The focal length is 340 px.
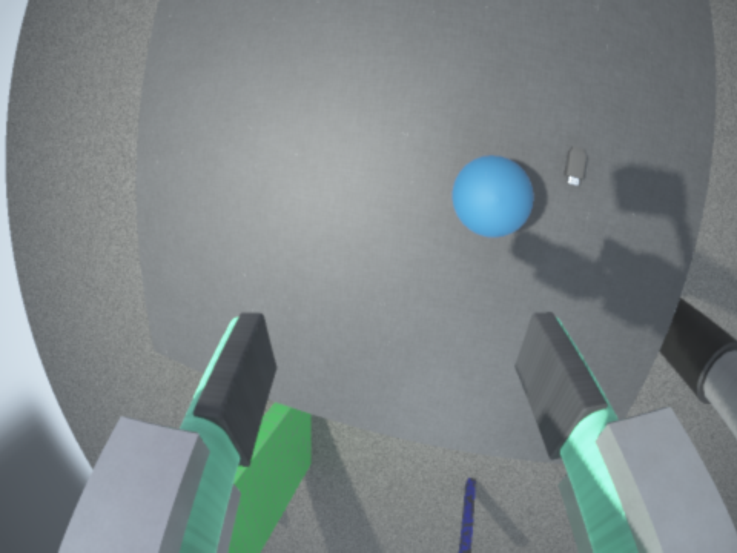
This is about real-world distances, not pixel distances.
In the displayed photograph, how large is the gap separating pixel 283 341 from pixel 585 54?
450 millimetres

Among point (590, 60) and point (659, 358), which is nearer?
point (590, 60)

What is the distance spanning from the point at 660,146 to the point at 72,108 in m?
2.737

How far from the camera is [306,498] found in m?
1.769

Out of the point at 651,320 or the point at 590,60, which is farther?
the point at 651,320

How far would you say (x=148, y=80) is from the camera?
13.54 inches

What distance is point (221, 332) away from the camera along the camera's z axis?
0.422 metres

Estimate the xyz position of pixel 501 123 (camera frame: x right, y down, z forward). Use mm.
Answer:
(117, -136, 262)

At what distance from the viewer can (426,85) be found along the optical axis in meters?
0.269

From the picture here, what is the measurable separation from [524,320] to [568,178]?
0.470ft

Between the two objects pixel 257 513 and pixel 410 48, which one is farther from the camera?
pixel 257 513

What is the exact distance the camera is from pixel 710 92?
0.583 ft

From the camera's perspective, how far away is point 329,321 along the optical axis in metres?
0.369

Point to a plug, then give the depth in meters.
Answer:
[575, 165], 0.244 meters

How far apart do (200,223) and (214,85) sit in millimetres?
169

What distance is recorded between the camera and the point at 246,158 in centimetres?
33.8

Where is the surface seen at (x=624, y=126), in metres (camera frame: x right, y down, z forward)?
(0.234, -0.139, 0.227)

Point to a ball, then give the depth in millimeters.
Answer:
(492, 195), 224 millimeters

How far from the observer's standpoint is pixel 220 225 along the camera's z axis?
0.372m
